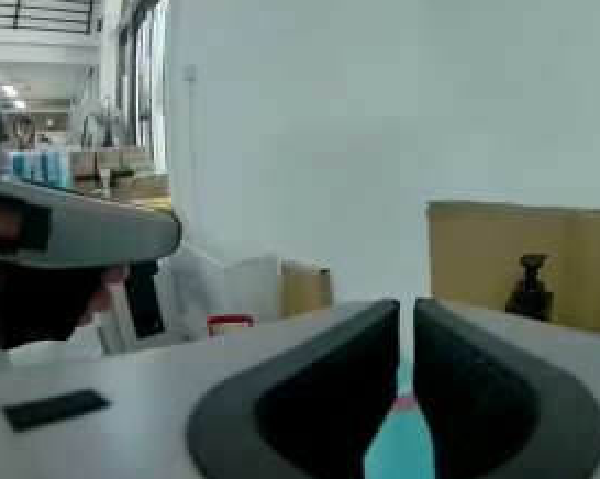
<question>Would you say the surface at (308, 75) is behind the surface at (223, 130), depth-wise, from the camera's view? Return a boolean.</question>
<answer>False</answer>
<question>What depth does the camera see the surface at (284, 291) at? Tell me briefly.</question>
<answer>116.5 centimetres.</answer>
<question>Looking at this photo, is the surface at (214, 154) or the surface at (537, 192) farther from where the picture was taken? Tell me briefly.</question>
<answer>The more distant is the surface at (214, 154).</answer>
<question>Let me know the depth of the surface at (176, 141). Tell me briefly.</question>
<answer>I'd say 190.6 centimetres.</answer>
